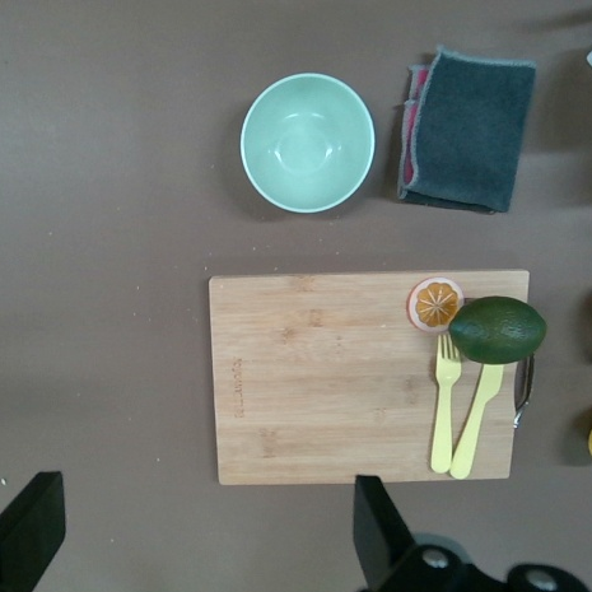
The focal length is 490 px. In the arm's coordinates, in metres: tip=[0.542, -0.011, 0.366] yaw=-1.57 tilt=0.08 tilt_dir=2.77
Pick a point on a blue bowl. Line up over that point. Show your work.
Blue bowl: at (307, 139)
Spot straight below the gripper: (242, 299)
Gap right in the image ≈ 0.065 m
Gap up in the image ≈ 0.160 m
Image right, in the arm's axes = (cos(yaw), sin(yaw)) = (cos(-1.57), sin(-1.57)) = (0.001, -1.000)
Image up, in the arm's axes = (-sin(yaw), cos(yaw)) = (1.000, 0.001)
Move = gap right × image right + gap up × image up = 0.065 × (0.001, -1.000) + 0.160 × (1.000, 0.001) = (0.160, -0.065) m
Goal = tip + move = (0.542, -0.011) + (0.160, -0.065) = (0.702, -0.076) m
Length of the move = √(0.160² + (-0.065)²) = 0.173 m
Lined up already (within 0.02 m)? 0.173 ≥ 0.02, so no
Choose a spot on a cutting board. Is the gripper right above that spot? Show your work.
Cutting board: at (324, 368)
Spot straight below the gripper: (242, 299)
Gap right in the image ≈ 0.087 m
Gap up in the image ≈ -0.075 m
Image right, in the arm's axes = (cos(yaw), sin(yaw)) = (cos(-1.57), sin(-1.57)) = (0.001, -1.000)
Image up, in the arm's axes = (-sin(yaw), cos(yaw)) = (1.000, 0.001)
Move = gap right × image right + gap up × image up = 0.087 × (0.001, -1.000) + (-0.075) × (1.000, 0.001) = (-0.075, -0.087) m
Goal = tip + move = (0.542, -0.011) + (-0.075, -0.087) = (0.467, -0.098) m
Length of the move = √((-0.075)² + (-0.087)²) = 0.115 m
Lined up (within 0.02 m)? 0.115 ≥ 0.02, so no
